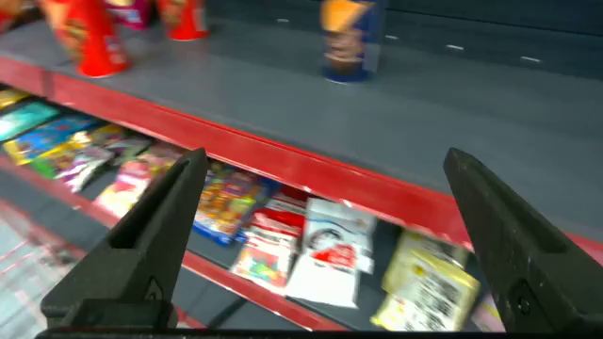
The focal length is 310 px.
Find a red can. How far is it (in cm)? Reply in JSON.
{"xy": [185, 24], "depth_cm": 50.8}
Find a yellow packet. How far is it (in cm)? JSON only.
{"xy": [428, 306], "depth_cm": 60.1}
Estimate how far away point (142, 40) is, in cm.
53.2
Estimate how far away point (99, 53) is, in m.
0.403
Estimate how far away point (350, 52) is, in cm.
37.6
